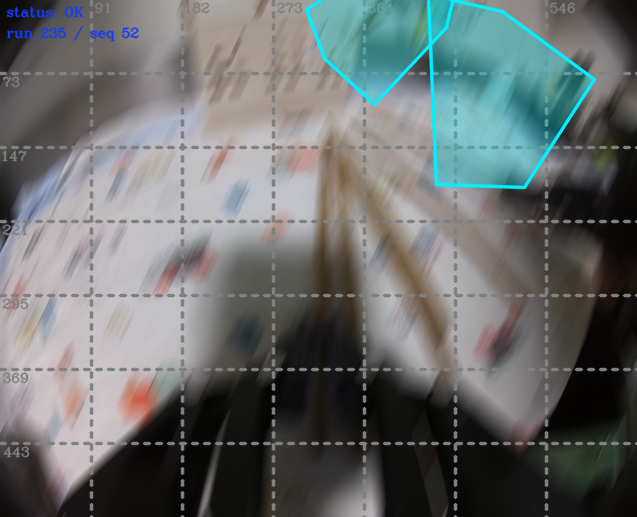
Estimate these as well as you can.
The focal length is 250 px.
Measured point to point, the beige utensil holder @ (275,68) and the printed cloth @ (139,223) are 20.6 centimetres apart.
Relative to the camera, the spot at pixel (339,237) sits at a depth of 16.3 centimetres.
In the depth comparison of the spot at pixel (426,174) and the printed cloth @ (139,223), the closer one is the printed cloth @ (139,223).
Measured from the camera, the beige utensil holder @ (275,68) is 20.2 centimetres away.
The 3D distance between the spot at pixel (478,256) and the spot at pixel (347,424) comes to 14.9 centimetres.
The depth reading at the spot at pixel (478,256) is 16.1 centimetres.
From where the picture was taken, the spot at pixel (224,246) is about 15.3 centimetres away.
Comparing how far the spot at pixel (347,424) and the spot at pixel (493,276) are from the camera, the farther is the spot at pixel (493,276).
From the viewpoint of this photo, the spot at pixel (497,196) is 20.9 centimetres away.
